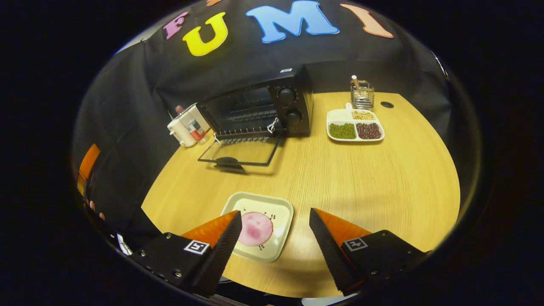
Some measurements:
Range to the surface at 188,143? Estimated at 557 millimeters.
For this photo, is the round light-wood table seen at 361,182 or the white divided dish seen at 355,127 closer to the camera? It looks like the round light-wood table is nearer.
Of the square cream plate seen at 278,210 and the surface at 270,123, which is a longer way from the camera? The surface at 270,123 is the farther one.
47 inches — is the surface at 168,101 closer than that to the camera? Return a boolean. true
